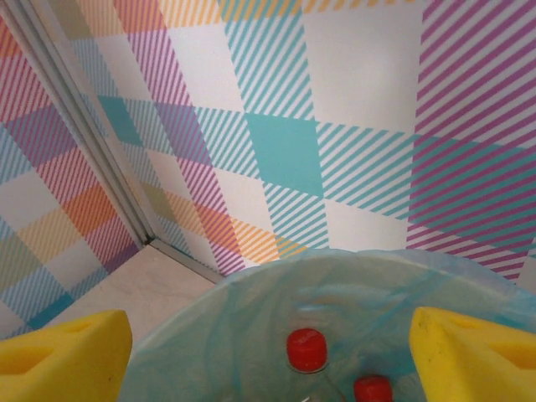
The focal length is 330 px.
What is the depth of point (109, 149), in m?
0.660
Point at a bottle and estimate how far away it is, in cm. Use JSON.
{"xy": [373, 389], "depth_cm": 26.3}
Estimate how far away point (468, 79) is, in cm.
20.2
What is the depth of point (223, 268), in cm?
63.4
